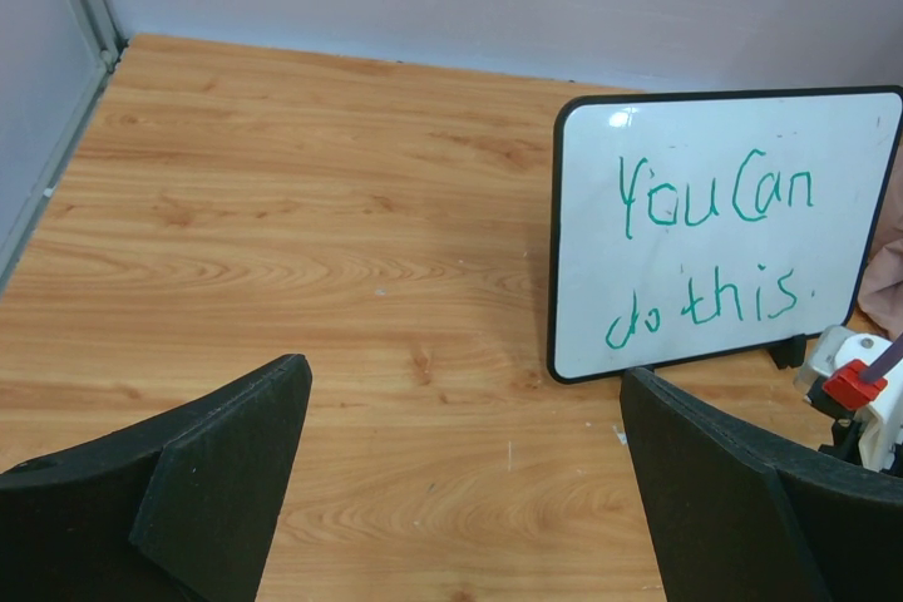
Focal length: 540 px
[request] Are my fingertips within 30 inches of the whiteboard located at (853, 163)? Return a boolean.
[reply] True
